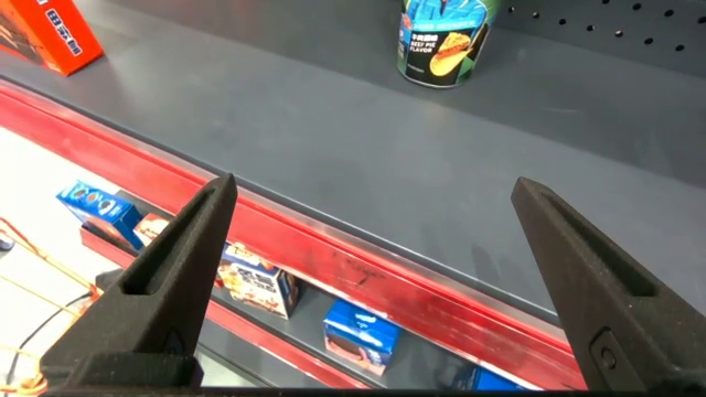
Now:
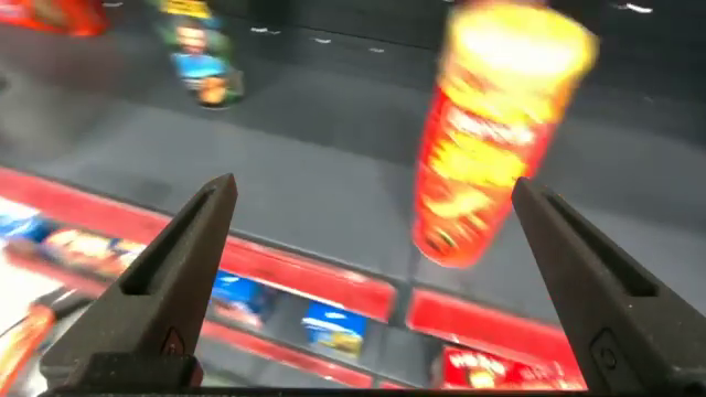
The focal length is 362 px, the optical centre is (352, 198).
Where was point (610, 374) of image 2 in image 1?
on the gripper
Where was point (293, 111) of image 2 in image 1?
[521, 105]
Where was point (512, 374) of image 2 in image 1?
out of view
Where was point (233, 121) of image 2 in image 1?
[443, 109]
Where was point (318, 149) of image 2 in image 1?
[575, 162]
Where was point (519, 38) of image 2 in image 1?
out of view
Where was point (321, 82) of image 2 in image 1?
[543, 70]
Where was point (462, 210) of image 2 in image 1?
out of view
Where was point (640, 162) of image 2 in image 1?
out of view
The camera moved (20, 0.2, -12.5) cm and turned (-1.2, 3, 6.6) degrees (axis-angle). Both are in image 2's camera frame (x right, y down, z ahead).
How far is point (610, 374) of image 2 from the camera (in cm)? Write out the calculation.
Same point in image 1: it moves with the camera, so can't triangulate
Estimated depth ≈ 7.7 cm
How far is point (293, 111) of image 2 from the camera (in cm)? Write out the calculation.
Same point in image 1: (521, 105)
Lens distortion: small
Corrected for the turn = (521, 105) rotated by (1.2, -3, -6.6) degrees = (487, 82)
Parallax in x = 487 - 293 = 194 px
Pixels from centre = 487 - 352 = 135 px
Depth = (focal length · move right - pixels from centre · move ahead) / parallax = (362 · 20 - 135 · (-12.5)) / 194 = (7240 - (-1687.5)) / 194 = 8927.5 / 194 = 46.0 cm
